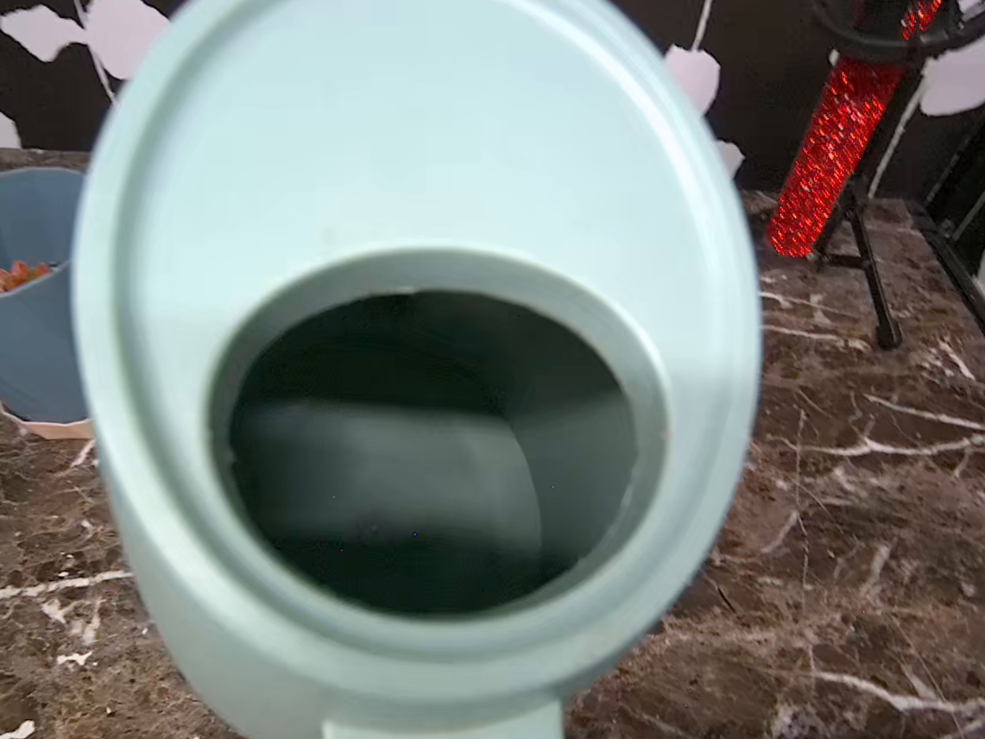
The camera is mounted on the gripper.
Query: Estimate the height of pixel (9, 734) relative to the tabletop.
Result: Approx. 0.0 centimetres
